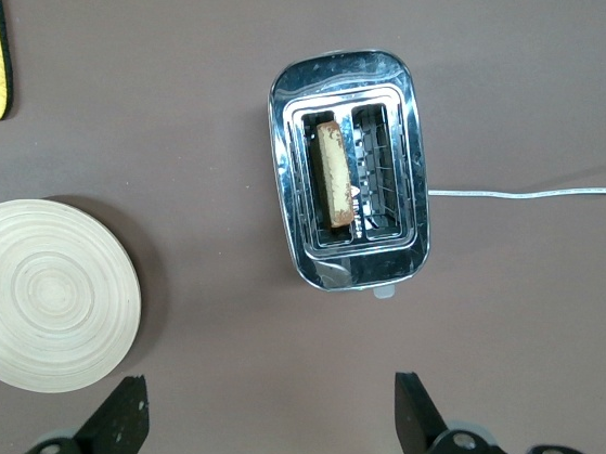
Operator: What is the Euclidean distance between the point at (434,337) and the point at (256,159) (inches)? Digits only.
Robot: 15.1
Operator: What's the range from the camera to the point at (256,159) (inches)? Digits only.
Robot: 24.2
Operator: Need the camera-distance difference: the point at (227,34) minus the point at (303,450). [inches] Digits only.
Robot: -3.9
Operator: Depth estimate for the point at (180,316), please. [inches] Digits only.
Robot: 25.9
